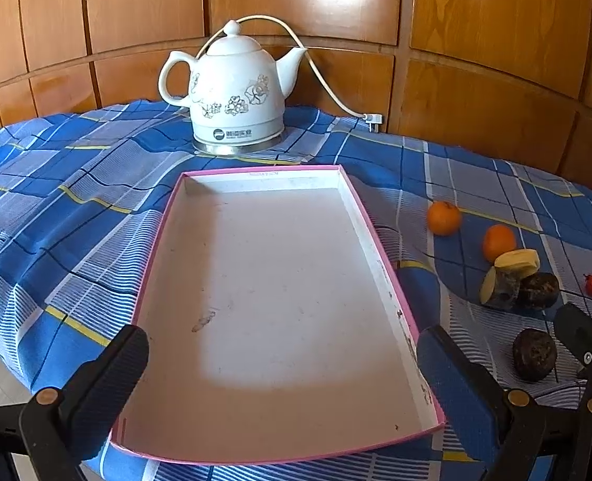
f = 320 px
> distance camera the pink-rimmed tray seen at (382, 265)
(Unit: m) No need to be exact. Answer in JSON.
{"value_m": 0.25}
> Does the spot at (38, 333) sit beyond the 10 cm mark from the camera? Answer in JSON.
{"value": true}
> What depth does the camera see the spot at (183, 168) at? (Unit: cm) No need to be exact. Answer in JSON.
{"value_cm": 42}
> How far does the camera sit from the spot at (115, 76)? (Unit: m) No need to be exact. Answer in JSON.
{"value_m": 0.66}
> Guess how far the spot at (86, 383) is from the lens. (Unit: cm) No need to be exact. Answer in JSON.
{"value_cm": 7}
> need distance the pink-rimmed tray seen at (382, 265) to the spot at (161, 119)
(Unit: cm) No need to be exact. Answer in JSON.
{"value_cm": 55}
